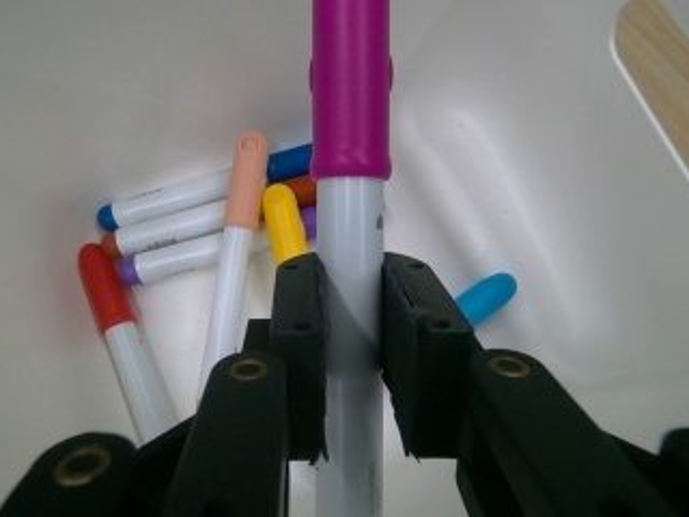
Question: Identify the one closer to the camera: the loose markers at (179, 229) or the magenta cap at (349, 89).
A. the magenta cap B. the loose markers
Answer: A

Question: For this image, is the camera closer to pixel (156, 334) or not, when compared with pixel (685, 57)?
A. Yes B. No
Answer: B

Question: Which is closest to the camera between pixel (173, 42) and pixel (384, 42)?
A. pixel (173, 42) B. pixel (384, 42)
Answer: B

